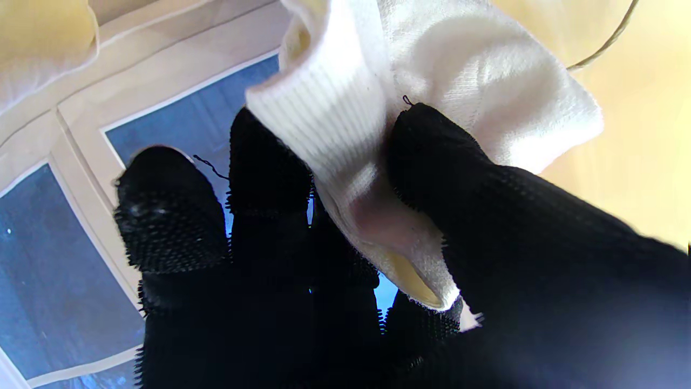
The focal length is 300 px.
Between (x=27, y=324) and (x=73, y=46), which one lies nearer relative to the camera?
(x=73, y=46)

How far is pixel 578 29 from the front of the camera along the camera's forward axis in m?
0.25

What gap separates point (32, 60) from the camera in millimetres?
257

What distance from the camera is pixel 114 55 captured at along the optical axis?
0.830ft

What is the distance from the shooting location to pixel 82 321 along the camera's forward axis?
31.6cm

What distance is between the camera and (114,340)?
1.044 feet

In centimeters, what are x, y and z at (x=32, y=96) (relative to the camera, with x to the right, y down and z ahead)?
(-28.2, -9.3, 26.4)

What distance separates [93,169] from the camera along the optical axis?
0.905 feet

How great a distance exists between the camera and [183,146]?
10.81 inches

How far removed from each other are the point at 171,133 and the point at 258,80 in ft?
0.32

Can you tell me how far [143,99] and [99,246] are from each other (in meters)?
0.15

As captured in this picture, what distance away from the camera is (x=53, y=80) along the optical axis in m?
0.26

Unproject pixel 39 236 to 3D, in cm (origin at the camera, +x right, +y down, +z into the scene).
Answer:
(-30.7, 3.9, 29.7)

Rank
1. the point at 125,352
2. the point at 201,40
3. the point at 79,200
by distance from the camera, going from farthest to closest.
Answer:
the point at 125,352 → the point at 79,200 → the point at 201,40

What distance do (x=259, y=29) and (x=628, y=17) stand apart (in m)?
0.32

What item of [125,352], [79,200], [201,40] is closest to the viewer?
[201,40]

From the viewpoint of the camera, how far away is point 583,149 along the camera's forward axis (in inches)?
10.77

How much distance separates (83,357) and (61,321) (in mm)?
49

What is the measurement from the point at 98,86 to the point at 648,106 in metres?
0.49

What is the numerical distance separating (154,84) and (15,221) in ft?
0.70

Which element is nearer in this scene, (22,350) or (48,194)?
(48,194)

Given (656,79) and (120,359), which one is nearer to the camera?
(656,79)

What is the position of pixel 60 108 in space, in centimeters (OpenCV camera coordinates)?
(-25.5, -8.1, 26.4)
